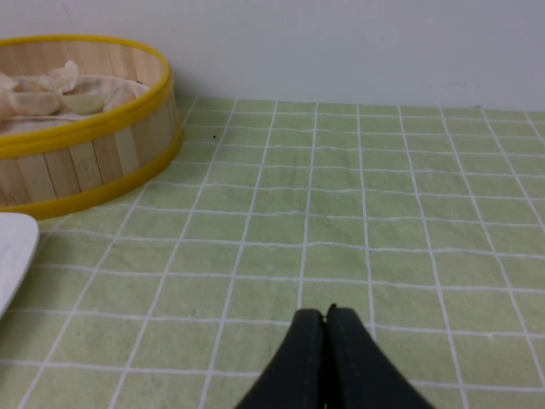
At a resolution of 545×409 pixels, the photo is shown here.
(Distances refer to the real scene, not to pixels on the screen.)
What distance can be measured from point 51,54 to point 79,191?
23.0 centimetres

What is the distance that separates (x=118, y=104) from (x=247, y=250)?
0.655 feet

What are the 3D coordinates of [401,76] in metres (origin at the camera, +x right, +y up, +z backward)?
(0.148, 0.147, -0.586)

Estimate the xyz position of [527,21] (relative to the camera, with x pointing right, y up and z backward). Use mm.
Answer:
(269, 193, -536)

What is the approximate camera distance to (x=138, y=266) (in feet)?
1.183

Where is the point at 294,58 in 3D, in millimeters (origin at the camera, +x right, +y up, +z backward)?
(25, 165, -584)

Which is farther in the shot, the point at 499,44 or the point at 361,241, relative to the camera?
the point at 499,44

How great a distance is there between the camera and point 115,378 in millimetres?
284

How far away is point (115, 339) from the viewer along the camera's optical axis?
30.6 centimetres

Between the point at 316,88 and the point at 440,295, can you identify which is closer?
the point at 440,295

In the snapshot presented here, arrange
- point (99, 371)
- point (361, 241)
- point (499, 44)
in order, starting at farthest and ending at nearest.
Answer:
1. point (499, 44)
2. point (361, 241)
3. point (99, 371)

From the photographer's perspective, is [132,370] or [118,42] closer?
[132,370]

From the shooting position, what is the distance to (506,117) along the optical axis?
1.907ft

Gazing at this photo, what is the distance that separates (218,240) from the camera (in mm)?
388

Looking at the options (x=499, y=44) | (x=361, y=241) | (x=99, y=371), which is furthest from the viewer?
(x=499, y=44)

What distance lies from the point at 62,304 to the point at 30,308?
1.9cm

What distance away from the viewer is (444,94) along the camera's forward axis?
59.4 cm

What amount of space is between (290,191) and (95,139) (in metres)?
0.163

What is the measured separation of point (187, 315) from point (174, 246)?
2.78 inches

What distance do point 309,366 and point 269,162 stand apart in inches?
16.46

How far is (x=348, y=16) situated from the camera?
55.1cm

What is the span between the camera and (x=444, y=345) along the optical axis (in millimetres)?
302

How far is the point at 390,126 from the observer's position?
0.564 metres
